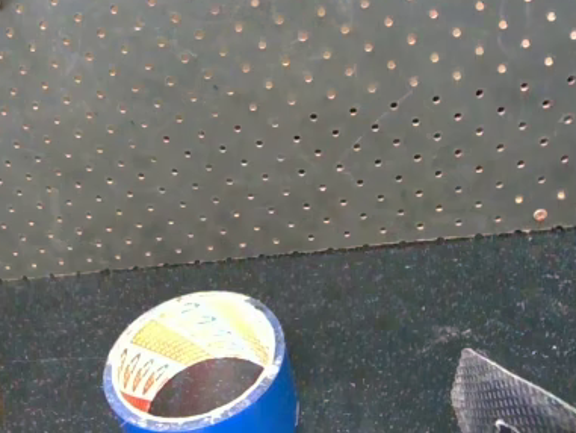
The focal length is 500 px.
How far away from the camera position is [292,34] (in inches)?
12.07

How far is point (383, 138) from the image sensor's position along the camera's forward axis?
1.104ft

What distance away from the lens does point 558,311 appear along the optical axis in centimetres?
30.4

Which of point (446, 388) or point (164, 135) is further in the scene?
point (164, 135)

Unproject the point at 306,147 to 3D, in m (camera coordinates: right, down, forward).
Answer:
(0.011, -0.047, 0.341)

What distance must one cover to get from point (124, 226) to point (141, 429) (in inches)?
7.60

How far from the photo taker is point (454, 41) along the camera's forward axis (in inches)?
12.05

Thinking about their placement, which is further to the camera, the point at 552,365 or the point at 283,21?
the point at 283,21

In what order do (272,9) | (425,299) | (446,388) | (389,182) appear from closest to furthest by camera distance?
(446,388) < (272,9) < (425,299) < (389,182)

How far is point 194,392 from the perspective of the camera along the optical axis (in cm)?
27.8

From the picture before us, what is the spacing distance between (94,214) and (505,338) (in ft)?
0.959

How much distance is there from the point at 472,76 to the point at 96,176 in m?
0.266

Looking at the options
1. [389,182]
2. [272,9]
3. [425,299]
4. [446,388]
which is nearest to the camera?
[446,388]

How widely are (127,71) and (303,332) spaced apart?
8.11 inches

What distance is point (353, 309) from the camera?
325 millimetres

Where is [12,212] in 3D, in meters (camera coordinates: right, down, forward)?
(-0.223, -0.003, 0.377)

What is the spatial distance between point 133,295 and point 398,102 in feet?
0.766

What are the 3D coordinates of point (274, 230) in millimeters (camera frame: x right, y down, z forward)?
(-11, 11, 374)

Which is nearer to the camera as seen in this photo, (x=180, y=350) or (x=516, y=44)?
(x=180, y=350)

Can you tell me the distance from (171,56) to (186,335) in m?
0.177

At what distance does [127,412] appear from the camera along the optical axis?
0.224 m

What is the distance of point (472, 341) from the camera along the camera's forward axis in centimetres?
29.3

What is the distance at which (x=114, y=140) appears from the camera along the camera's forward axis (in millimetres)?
345
